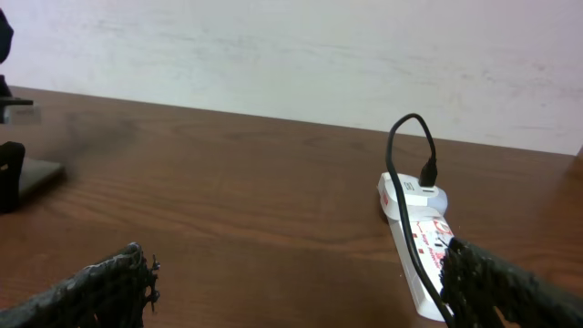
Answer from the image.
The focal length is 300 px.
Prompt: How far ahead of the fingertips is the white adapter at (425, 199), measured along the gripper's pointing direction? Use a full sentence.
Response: Only counting the approach direction, the white adapter at (425, 199) is forward of the fingertip plane by 21.5 cm.

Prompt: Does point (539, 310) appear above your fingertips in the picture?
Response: No.

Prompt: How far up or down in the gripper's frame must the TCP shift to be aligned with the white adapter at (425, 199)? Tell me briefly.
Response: It's 10.5 cm down.

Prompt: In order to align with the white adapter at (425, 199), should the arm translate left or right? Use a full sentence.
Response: Measured against the claw, the white adapter at (425, 199) lies right.

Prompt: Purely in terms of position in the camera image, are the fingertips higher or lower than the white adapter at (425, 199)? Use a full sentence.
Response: The fingertips are lower in the camera image.

